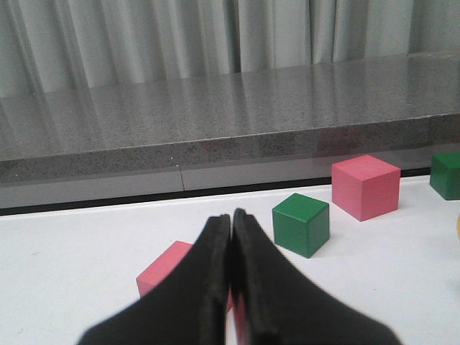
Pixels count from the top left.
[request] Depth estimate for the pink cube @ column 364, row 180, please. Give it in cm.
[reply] 43.6 centimeters.
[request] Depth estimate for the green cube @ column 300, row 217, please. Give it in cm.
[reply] 39.2 centimeters.
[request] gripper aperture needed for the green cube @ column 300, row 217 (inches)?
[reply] 2.8 inches.
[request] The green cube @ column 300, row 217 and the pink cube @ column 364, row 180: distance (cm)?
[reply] 10.5 centimeters.
